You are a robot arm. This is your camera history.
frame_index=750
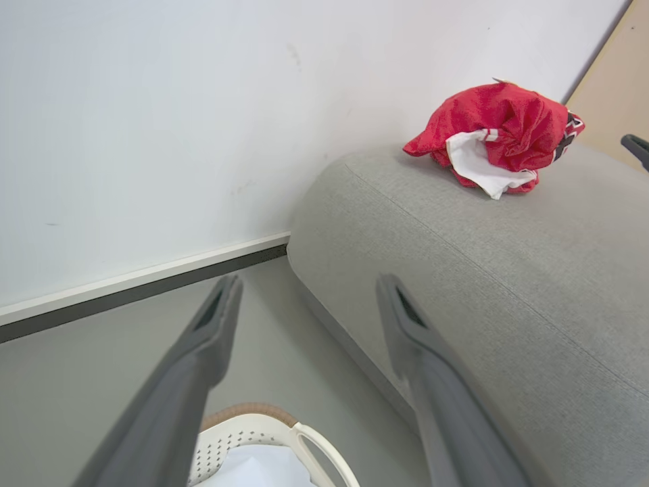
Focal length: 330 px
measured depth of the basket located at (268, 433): 14.8 inches.
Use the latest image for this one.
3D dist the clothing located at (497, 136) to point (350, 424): 19.0 inches.
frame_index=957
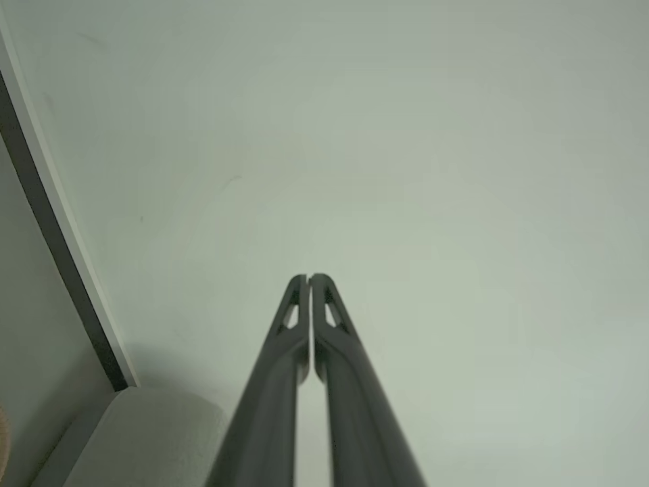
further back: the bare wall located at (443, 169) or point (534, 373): Point (534, 373).
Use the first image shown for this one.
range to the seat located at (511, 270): 15.3 inches.
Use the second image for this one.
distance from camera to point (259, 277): 25.5 inches.
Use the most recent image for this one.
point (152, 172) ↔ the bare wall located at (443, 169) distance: 19.1 inches.
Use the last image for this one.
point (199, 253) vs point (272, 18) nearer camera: Point (272, 18).
